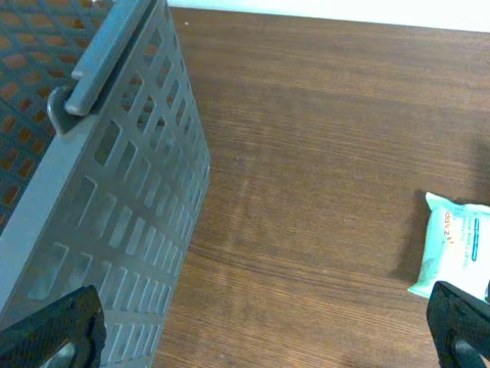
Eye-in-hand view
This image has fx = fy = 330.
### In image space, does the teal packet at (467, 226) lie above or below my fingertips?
Above.

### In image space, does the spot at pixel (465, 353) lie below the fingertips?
Yes.

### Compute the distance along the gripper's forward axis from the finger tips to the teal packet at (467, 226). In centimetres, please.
Approx. 21.5 centimetres.

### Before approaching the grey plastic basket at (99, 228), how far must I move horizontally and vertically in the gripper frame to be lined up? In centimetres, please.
Left by 9.2 centimetres and down by 2.9 centimetres.

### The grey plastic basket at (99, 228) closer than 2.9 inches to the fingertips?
No.

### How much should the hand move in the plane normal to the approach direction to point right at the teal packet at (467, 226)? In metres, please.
Right by 0.205 metres and down by 0.115 metres.

